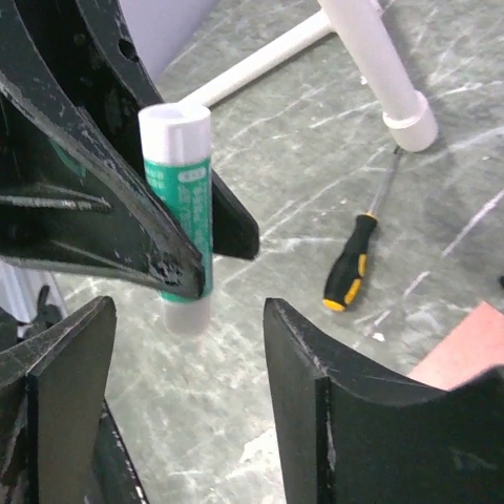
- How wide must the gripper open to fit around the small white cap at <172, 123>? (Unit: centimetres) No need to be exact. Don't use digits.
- Two centimetres
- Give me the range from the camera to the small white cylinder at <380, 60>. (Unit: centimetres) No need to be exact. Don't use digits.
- Thirty-one centimetres
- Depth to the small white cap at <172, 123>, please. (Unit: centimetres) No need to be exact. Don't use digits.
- Twelve centimetres
